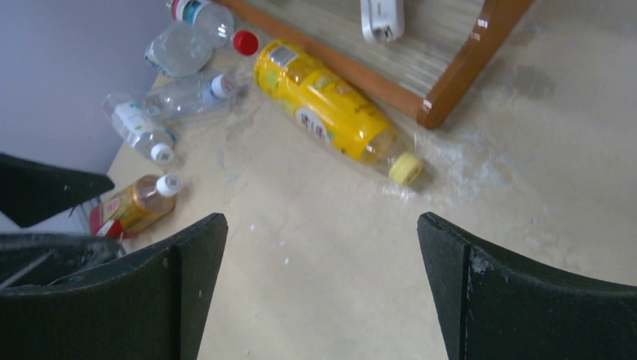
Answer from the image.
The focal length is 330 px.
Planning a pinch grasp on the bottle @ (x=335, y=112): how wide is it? about 58 mm
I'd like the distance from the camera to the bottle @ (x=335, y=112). about 310 mm
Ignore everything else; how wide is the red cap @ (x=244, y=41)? about 33 mm
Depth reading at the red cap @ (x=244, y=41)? about 434 mm
